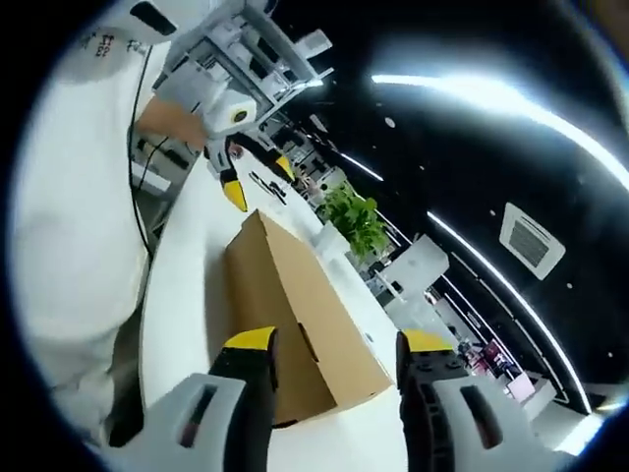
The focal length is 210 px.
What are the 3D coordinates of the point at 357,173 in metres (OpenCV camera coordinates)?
(0.773, -1.862, 5.600)

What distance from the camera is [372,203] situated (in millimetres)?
851

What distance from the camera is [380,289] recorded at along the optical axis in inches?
170.48

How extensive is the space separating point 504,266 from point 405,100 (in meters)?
3.137

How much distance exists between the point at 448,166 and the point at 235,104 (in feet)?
10.170

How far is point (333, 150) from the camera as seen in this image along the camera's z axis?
18.245 ft

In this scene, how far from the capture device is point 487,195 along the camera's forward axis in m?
2.118

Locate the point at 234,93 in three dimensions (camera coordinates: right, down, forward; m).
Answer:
(-0.140, -0.214, 0.223)

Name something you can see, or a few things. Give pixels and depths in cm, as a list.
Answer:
- shoe box (295, 315): 18.1 cm
- potted plant (354, 211): 83.5 cm
- white table (177, 295): 17.6 cm

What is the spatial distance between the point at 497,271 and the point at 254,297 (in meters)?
4.169

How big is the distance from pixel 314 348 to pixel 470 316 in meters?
6.260

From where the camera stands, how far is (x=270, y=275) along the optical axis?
225 millimetres

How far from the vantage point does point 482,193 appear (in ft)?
7.256

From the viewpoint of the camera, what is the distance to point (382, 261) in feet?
17.798

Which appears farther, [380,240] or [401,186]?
[401,186]

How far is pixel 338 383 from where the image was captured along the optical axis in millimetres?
142

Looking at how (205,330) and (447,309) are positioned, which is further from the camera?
(447,309)

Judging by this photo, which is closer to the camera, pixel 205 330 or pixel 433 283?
pixel 205 330
